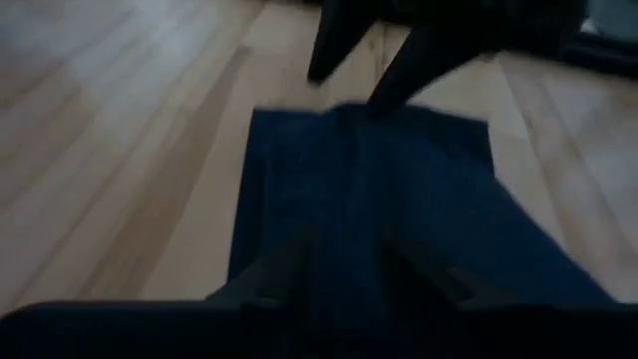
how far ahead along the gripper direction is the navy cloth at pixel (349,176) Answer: 11.1 cm.
